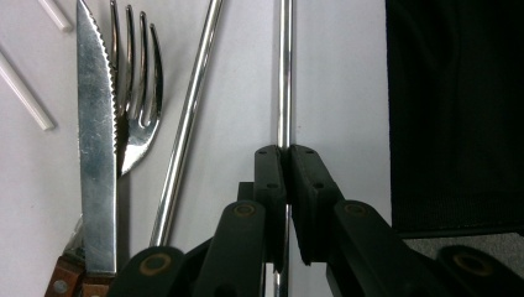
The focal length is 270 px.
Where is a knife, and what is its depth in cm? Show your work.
Location: (97, 108)
Edges: (79, 148), (115, 147)
Apparent size = √((115 − 79)² + (148 − 147)²) = 36 px
True size ≈ 1.4 cm
Depth = focal length × true size / apparent size = 270 × 1.4 / 36 = 10.5 cm
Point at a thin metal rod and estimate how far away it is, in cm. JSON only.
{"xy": [172, 185], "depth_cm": 11.3}
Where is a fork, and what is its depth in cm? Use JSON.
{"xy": [139, 110], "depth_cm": 10.8}
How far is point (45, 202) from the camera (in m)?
0.119
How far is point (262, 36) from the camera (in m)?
0.103
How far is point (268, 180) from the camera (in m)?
0.076
